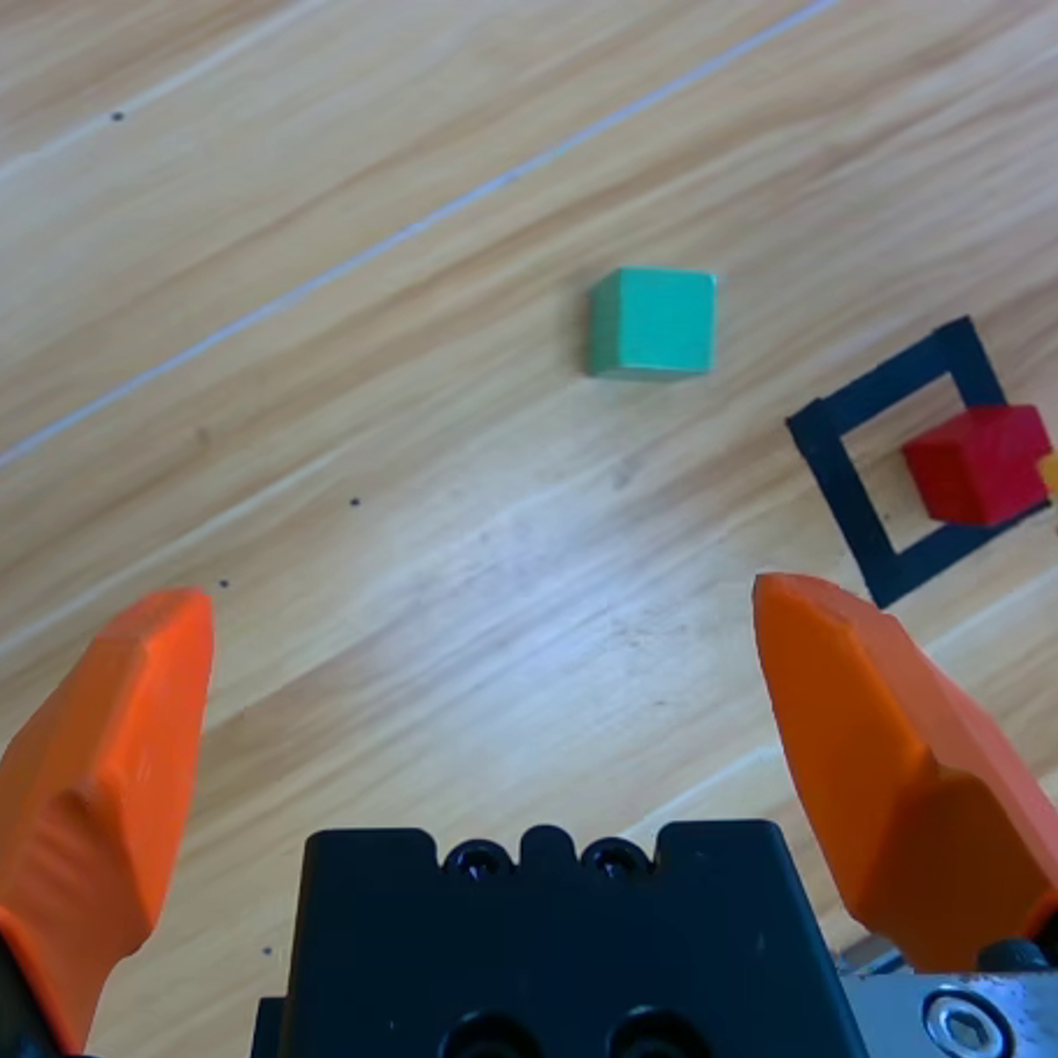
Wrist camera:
the teal-green cube at column 649, row 312 physical width - 5.0 cm
depth at the small red cube at column 975, row 466 - 38.6 cm
the teal-green cube at column 649, row 312 → the small red cube at column 975, row 466 length - 15.7 cm
